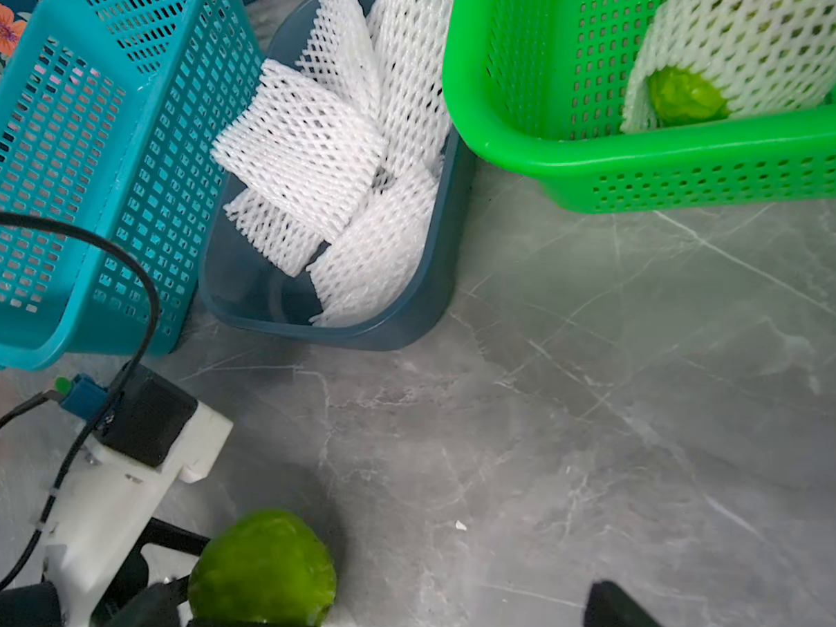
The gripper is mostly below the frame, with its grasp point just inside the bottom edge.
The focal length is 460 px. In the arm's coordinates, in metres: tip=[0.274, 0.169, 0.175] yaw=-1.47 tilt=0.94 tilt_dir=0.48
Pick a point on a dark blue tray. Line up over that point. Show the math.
Dark blue tray: at (252, 294)
Where the gripper would land: (520, 574)
Gap right in the image ≈ -0.162 m
Gap up in the image ≈ 0.167 m
Image right, in the arm's axes = (cos(yaw), sin(yaw)) = (cos(-1.47), sin(-1.47)) = (0.101, -0.995)
Image up, in the arm's axes = (-sin(yaw), cos(yaw)) = (0.995, 0.101)
Move = gap right × image right + gap up × image up = -0.162 × (0.101, -0.995) + 0.167 × (0.995, 0.101) = (0.150, 0.178) m
Goal = tip + move = (0.274, 0.169) + (0.150, 0.178) = (0.424, 0.347) m
Distance to move = √(0.150² + 0.178²) = 0.233 m
Lined up before moving (within 0.02 m)? 0.233 ≥ 0.02, so no
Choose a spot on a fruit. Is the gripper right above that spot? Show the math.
Fruit: at (261, 576)
Where the gripper would land: (520, 574)
Gap right in the image ≈ -0.105 m
Gap up in the image ≈ -0.002 m
Image right, in the arm's axes = (cos(yaw), sin(yaw)) = (cos(-1.47), sin(-1.47)) = (0.101, -0.995)
Image up, in the arm's axes = (-sin(yaw), cos(yaw)) = (0.995, 0.101)
Move = gap right × image right + gap up × image up = -0.105 × (0.101, -0.995) + (-0.002) × (0.995, 0.101) = (-0.013, 0.104) m
Goal = tip + move = (0.274, 0.169) + (-0.013, 0.104) = (0.261, 0.273) m
Distance to move = √((-0.013)² + 0.104²) = 0.105 m
Lined up (within 0.02 m)? 0.105 ≥ 0.02, so no
